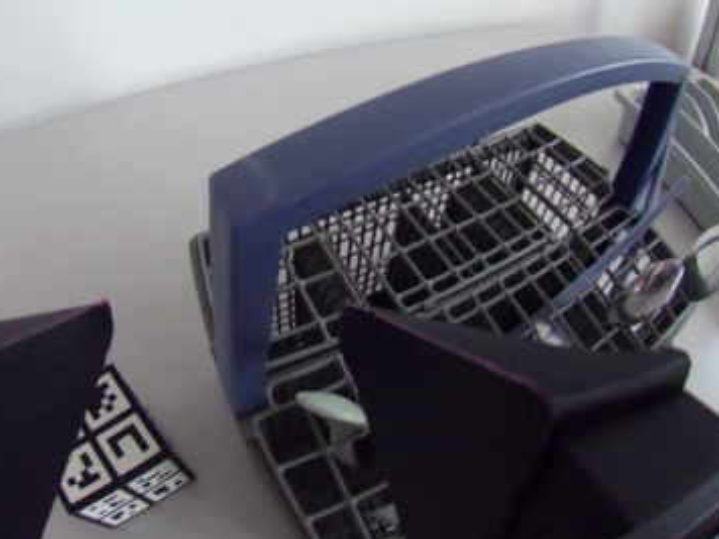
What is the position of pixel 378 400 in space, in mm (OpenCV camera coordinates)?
(5, 28, 97)

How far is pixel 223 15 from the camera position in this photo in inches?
17.92

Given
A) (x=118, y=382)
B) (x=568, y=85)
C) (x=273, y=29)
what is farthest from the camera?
(x=273, y=29)

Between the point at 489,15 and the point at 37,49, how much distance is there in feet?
2.161

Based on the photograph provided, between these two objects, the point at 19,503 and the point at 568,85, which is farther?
the point at 568,85

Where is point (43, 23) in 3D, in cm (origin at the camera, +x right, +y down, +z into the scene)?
(-32.5, -26.2, 34.8)

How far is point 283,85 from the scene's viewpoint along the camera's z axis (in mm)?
485

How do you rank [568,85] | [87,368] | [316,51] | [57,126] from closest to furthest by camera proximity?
[87,368]
[568,85]
[57,126]
[316,51]

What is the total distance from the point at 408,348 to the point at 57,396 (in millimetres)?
66

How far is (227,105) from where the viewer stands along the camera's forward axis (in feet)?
1.491

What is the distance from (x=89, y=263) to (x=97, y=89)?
26.6cm

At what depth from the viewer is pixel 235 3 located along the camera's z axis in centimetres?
45.0

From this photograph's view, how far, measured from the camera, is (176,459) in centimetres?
19.5

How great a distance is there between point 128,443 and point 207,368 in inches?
3.70

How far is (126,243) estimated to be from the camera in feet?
1.076

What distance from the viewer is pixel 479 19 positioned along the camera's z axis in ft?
2.093

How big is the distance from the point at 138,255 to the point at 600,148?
48.6 cm

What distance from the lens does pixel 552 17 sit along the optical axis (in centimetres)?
71.0

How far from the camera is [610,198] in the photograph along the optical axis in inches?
9.19

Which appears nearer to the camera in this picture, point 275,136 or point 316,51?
point 275,136

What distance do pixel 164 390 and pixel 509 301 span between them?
0.205 m

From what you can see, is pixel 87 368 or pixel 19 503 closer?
pixel 19 503

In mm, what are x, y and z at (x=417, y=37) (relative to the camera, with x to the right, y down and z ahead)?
(98, -320, 591)
